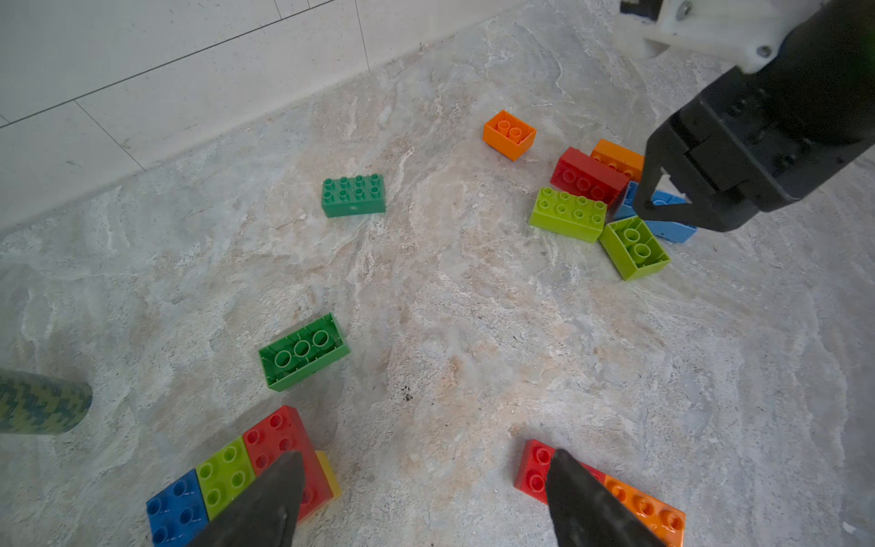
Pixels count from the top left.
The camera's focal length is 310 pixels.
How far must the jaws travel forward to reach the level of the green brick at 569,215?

The green brick at 569,215: 0.216 meters.

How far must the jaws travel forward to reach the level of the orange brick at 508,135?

The orange brick at 508,135: 0.304 meters.

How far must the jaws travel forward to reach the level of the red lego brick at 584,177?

The red lego brick at 584,177: 0.238 meters.

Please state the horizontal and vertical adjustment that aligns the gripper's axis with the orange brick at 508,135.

The alignment correction needed for the orange brick at 508,135 in the gripper frame is 0.091 meters to the right and 0.074 meters up.

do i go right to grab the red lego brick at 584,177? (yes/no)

yes

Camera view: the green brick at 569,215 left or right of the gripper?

I'm going with right.

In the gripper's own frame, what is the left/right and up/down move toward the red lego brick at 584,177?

It's 0.150 meters to the right and 0.043 meters up in the gripper's frame.

